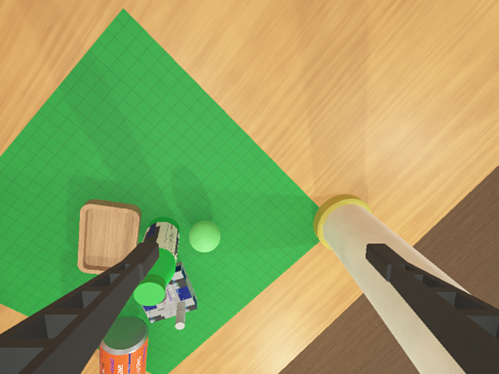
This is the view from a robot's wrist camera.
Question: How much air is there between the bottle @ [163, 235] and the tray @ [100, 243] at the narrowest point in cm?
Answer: 1.0

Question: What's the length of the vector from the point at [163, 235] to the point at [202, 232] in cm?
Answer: 4.9

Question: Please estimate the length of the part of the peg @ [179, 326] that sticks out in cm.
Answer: 3.9

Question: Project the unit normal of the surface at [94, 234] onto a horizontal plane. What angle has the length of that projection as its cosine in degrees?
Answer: 90

